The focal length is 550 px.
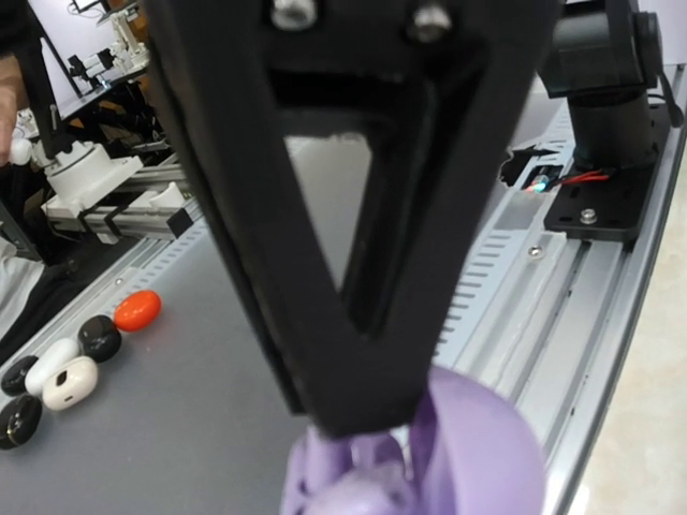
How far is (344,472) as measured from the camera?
91mm

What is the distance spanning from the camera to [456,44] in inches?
3.07

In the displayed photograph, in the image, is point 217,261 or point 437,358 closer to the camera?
point 437,358

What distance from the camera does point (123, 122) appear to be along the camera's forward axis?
3.461 m

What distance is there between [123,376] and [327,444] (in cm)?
40.8

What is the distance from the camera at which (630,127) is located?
37.2cm

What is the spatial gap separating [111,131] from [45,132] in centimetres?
297.6

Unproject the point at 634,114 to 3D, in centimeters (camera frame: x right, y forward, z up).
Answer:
(21.8, 36.6, 10.6)

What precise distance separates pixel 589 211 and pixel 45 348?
1.825 feet

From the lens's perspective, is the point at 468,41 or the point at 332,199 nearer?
the point at 468,41

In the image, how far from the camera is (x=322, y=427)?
0.078 m

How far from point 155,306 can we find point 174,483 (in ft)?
0.701

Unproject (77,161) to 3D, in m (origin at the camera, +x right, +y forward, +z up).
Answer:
(-0.397, 0.782, 0.147)

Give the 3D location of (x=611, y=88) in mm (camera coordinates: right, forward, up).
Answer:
(191, 351, 119)

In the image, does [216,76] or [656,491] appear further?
[656,491]

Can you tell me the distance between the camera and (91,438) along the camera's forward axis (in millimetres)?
397

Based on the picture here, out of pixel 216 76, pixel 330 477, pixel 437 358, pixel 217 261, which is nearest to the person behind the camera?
pixel 216 76

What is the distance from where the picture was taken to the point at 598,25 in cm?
32.0

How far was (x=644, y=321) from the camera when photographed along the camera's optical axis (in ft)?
0.952

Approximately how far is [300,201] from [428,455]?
44 millimetres

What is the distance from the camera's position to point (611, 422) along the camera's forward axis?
250 mm

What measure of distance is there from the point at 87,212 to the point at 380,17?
81.9 centimetres

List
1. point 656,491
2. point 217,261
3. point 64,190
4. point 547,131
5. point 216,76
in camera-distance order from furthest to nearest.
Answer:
point 64,190
point 217,261
point 547,131
point 656,491
point 216,76
